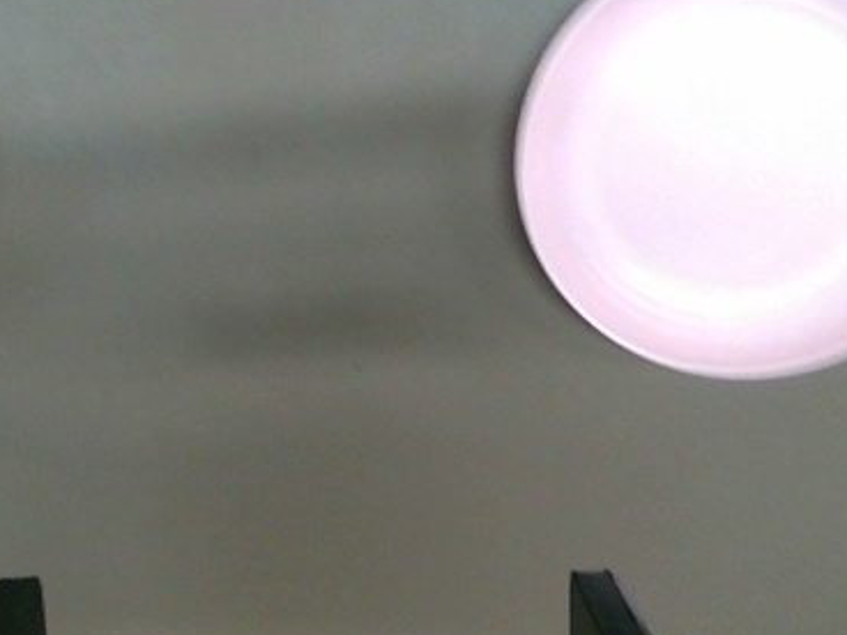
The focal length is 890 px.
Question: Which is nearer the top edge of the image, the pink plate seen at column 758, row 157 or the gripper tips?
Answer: The pink plate seen at column 758, row 157 is nearer the top of the image than the gripper tips.

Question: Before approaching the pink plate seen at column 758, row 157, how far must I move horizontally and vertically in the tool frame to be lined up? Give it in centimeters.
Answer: The sideways and vertical offset from the gripper's axis to the pink plate seen at column 758, row 157 is 19.1 cm right and 8.1 cm up.

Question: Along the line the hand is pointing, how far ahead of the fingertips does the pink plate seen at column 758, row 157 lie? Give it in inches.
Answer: 9.8 in more.

